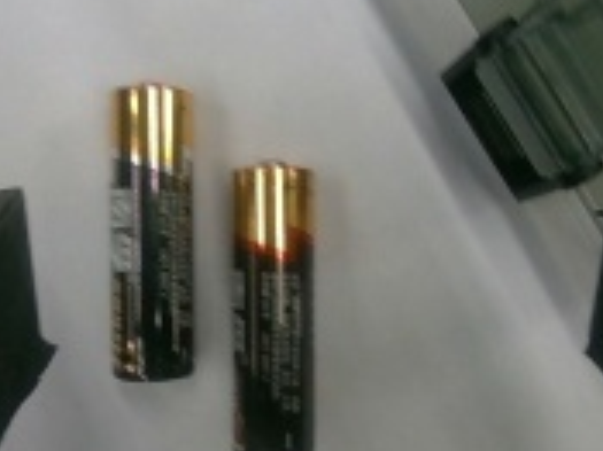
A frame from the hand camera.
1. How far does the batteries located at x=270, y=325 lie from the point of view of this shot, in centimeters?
12.2 centimeters
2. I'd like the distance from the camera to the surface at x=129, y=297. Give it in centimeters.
12.1 centimeters
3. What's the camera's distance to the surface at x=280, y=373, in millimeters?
122 millimeters
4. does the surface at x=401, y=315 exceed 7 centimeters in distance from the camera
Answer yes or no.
Yes
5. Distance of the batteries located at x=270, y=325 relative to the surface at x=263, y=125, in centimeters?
3.7 centimeters
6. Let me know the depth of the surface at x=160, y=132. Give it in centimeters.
12.2 centimeters
